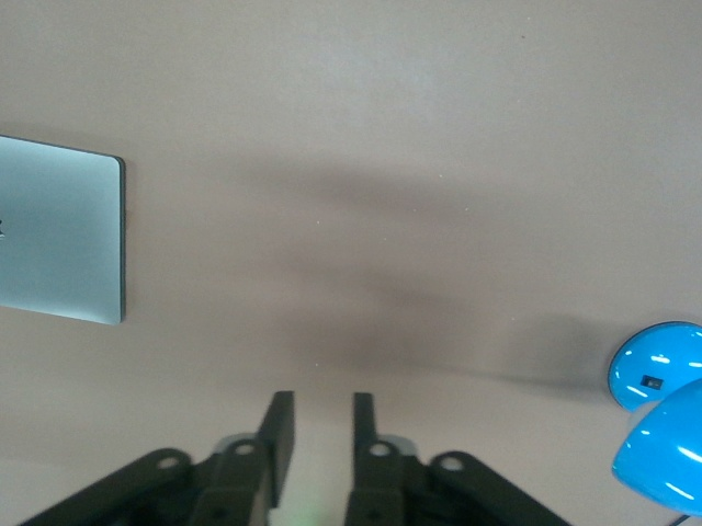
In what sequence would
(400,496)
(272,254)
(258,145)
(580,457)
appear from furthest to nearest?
(580,457), (272,254), (258,145), (400,496)

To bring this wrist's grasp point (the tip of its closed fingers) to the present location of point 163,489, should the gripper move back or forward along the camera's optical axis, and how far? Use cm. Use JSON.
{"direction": "back", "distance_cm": 6.3}

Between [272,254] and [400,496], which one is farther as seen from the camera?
[272,254]

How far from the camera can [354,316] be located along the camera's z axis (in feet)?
1.741

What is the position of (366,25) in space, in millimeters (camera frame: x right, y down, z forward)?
(13, -242, 426)

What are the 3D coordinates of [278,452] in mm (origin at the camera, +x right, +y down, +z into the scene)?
(-24, 58, 131)

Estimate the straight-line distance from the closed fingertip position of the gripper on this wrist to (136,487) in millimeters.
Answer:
77

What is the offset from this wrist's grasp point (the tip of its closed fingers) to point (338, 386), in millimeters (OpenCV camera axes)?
(-10, 102, 401)

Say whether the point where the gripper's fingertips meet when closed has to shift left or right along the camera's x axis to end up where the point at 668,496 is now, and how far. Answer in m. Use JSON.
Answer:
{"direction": "right", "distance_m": 0.248}

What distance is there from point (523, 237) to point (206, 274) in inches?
14.99

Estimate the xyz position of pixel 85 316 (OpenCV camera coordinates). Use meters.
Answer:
(-0.340, 0.065, 0.533)

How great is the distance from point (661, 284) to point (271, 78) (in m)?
0.511

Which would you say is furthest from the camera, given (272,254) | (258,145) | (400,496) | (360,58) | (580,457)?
(580,457)

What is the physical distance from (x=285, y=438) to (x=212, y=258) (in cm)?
39.0

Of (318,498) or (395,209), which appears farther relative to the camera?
(318,498)

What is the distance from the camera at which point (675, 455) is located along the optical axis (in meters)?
0.312

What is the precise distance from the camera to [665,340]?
0.515 m

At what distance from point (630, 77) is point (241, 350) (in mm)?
541

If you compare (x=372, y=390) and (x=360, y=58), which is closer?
(x=360, y=58)

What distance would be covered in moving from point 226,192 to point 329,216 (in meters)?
0.121

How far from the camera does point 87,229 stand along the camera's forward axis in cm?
49.7

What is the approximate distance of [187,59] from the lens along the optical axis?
441 millimetres

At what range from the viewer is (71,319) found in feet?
1.784

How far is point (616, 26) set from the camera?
420 mm

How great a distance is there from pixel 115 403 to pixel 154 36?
472 millimetres

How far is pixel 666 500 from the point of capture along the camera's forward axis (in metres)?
0.320

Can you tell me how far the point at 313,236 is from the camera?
0.499 m
